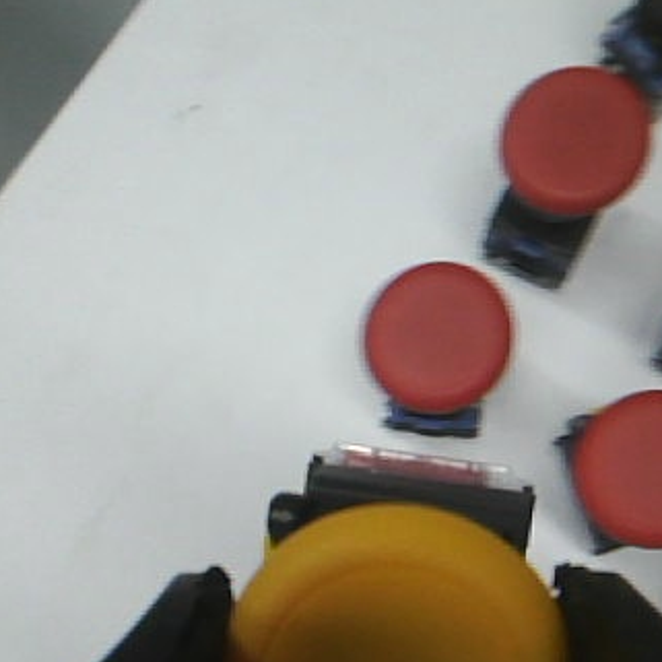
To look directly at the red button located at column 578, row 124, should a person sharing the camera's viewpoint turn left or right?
Right.

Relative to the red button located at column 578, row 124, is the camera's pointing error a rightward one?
No.

